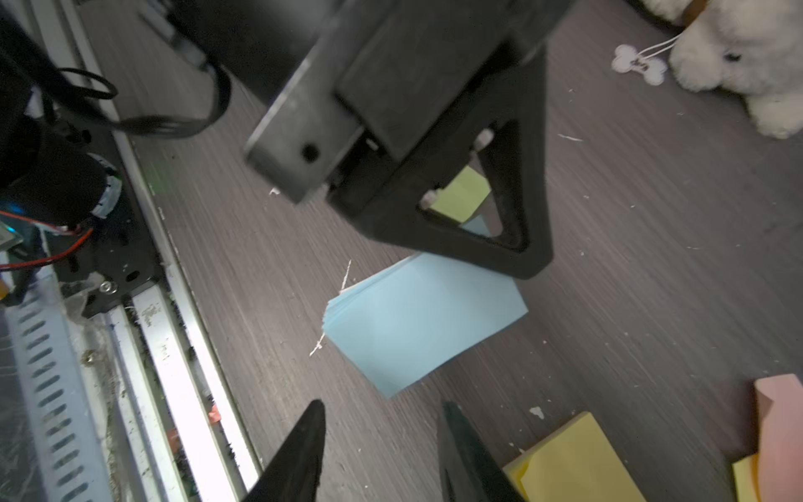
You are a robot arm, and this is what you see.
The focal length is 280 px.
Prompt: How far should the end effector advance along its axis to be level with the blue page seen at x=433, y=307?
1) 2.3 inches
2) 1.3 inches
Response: 2) 1.3 inches

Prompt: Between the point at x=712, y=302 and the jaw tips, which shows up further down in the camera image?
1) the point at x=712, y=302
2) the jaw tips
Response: 2) the jaw tips

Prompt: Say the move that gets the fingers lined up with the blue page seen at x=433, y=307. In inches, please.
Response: 0.7 inches right, 0.6 inches up

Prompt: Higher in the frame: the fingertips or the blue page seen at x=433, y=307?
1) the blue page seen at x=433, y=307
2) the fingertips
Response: 1) the blue page seen at x=433, y=307

